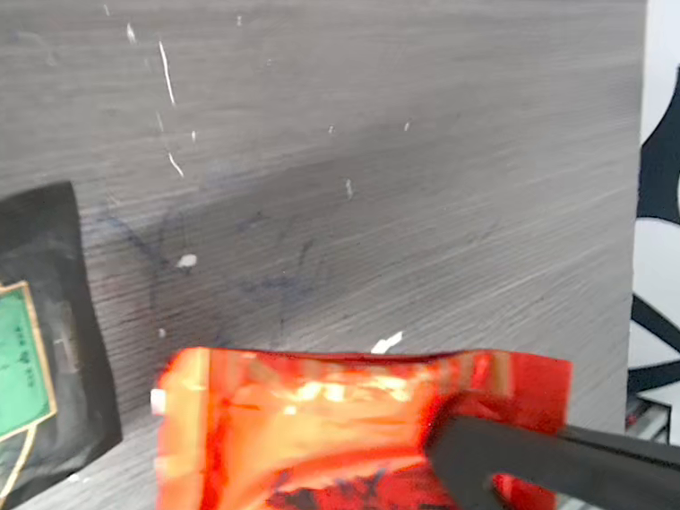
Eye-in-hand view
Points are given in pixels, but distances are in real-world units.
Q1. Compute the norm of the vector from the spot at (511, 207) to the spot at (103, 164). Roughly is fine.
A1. 246mm

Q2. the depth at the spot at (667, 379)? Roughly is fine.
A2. 594mm

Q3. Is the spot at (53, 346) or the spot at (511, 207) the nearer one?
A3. the spot at (53, 346)

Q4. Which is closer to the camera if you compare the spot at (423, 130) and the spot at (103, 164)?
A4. the spot at (103, 164)

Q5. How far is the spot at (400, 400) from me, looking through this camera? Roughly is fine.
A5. 158mm

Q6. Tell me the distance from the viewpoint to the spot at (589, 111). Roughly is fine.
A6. 421mm

